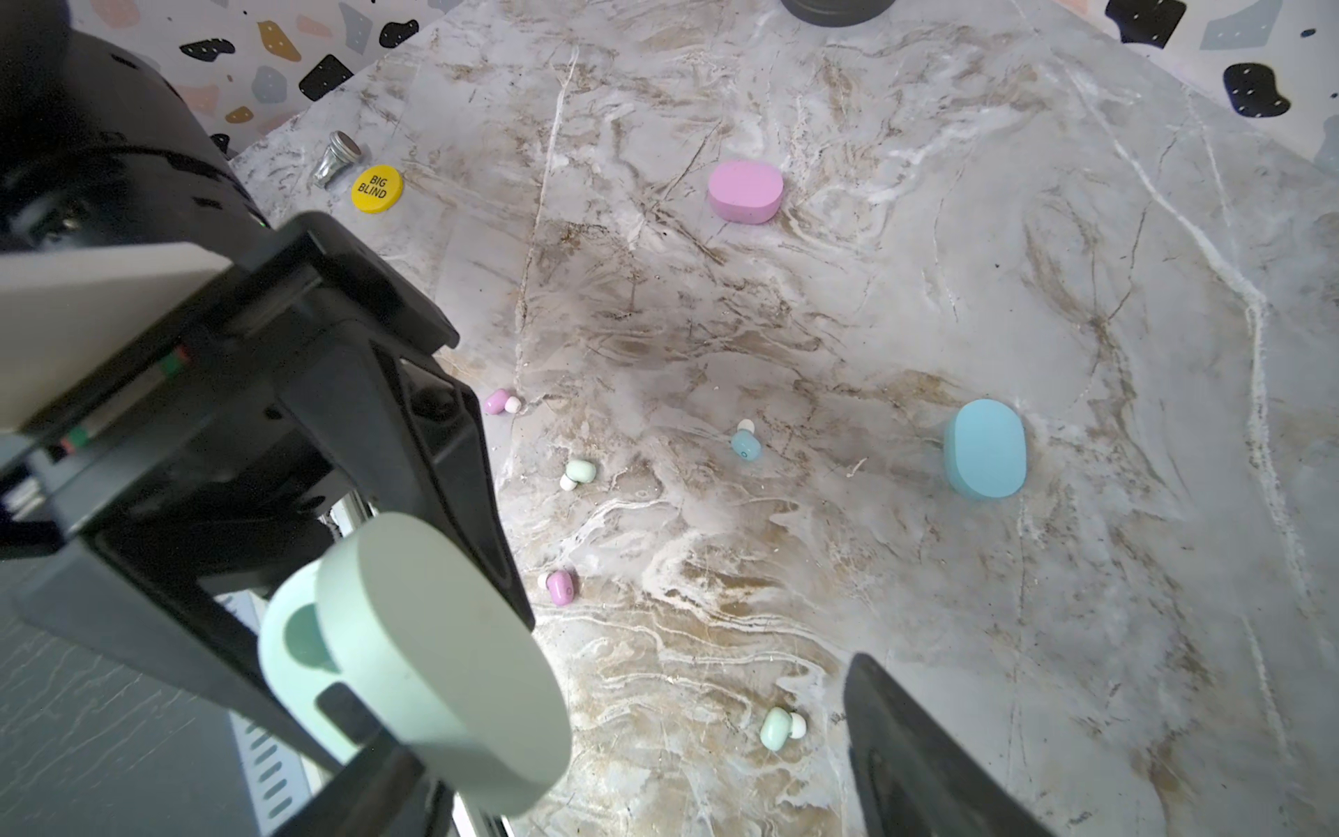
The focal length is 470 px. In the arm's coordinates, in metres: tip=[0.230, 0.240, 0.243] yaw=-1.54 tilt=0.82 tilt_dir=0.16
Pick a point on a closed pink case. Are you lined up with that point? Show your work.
Closed pink case: at (747, 191)
Going straight down, the gripper lands at: (707, 627)
Error right in the picture ~ 0.040 m
Error up in the picture ~ 0.298 m
Picture right, in the arm's axes = (cos(yaw), sin(yaw)) = (cos(-1.54), sin(-1.54)) = (0.031, -1.000)
Picture up, in the arm's axes = (-sin(yaw), cos(yaw)) = (1.000, 0.031)
Move = error right * picture right + error up * picture up = 0.040 * (0.031, -1.000) + 0.298 * (1.000, 0.031) = (0.299, -0.031) m
New position = tip + move = (0.230, 0.240) + (0.299, -0.031) = (0.529, 0.209) m
Length of the move = sqrt(0.299**2 + (-0.031)**2) = 0.301 m
Lined up (within 0.02 m)? 0.301 >= 0.02, so no
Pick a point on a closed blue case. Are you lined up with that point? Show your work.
Closed blue case: at (985, 450)
Going straight down, the gripper lands at: (707, 627)
Error right in the picture ~ 0.176 m
Error up in the picture ~ 0.100 m
Picture right, in the arm's axes = (cos(yaw), sin(yaw)) = (cos(-1.54), sin(-1.54)) = (0.031, -1.000)
Picture up, in the arm's axes = (-sin(yaw), cos(yaw)) = (1.000, 0.031)
Move = error right * picture right + error up * picture up = 0.176 * (0.031, -1.000) + 0.100 * (1.000, 0.031) = (0.105, -0.173) m
New position = tip + move = (0.230, 0.240) + (0.105, -0.173) = (0.335, 0.067) m
Length of the move = sqrt(0.105**2 + (-0.173)**2) = 0.202 m
Lined up (within 0.02 m)? 0.202 >= 0.02, so no
